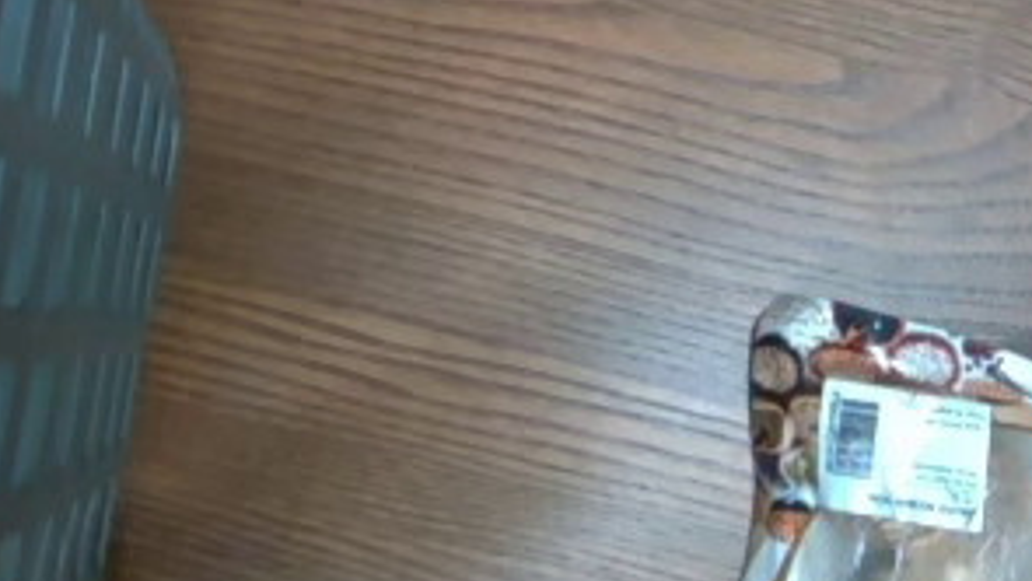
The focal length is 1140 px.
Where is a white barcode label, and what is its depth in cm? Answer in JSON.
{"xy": [900, 435], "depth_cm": 34.0}
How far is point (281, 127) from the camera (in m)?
0.379
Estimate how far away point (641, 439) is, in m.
0.373
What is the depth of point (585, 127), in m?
0.381
